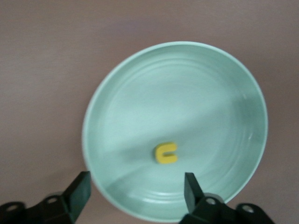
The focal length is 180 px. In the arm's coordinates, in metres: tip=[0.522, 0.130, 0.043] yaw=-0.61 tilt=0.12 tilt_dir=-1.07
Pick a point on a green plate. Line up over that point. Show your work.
Green plate: at (187, 89)
Where the gripper would land: (136, 158)
Error right in the picture: about 0.058 m
Error up in the picture: about 0.078 m
Picture right, in the arm's axes = (cos(yaw), sin(yaw)) = (cos(-0.61), sin(-0.61)) = (0.820, -0.573)
Picture up, in the arm's axes = (-sin(yaw), cos(yaw)) = (0.573, 0.820)
Move = error right * picture right + error up * picture up = 0.058 * (0.820, -0.573) + 0.078 * (0.573, 0.820) = (0.092, 0.031) m
New position = tip + move = (0.522, 0.130) + (0.092, 0.031) = (0.614, 0.161) m
Distance to move = sqrt(0.092^2 + 0.031^2) = 0.097 m
Lined up already (within 0.02 m)? 0.097 >= 0.02, so no
